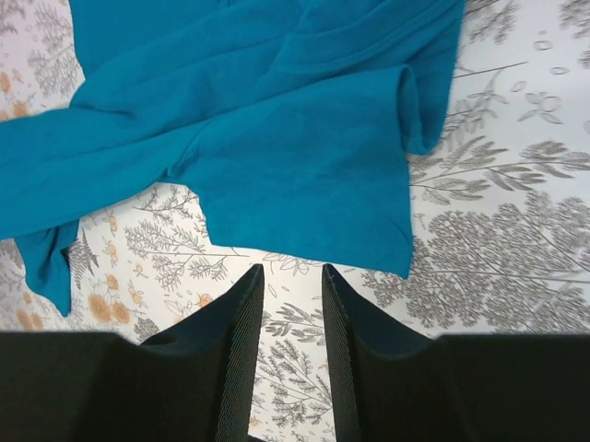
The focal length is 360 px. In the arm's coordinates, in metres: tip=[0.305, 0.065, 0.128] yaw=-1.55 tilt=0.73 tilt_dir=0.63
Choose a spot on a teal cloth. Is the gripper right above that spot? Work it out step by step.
Teal cloth: pixel (288, 110)
Where the gripper would land: (370, 210)
Offset right in the image ≈ -0.044 m
Offset up in the image ≈ 0.065 m
Image right, in the arm's axes = (cos(yaw), sin(yaw)) = (cos(-1.55), sin(-1.55)) = (0.021, -1.000)
Image up, in the arm's axes = (-sin(yaw), cos(yaw)) = (1.000, 0.021)
Move = offset right × image right + offset up × image up = -0.044 × (0.021, -1.000) + 0.065 × (1.000, 0.021) = (0.064, 0.045) m
Target = tip + move = (0.305, 0.065) + (0.064, 0.045) = (0.369, 0.110) m
Length of the move = √(0.064² + 0.045²) = 0.078 m
Lined up (within 0.02 m)? 0.078 ≥ 0.02, so no
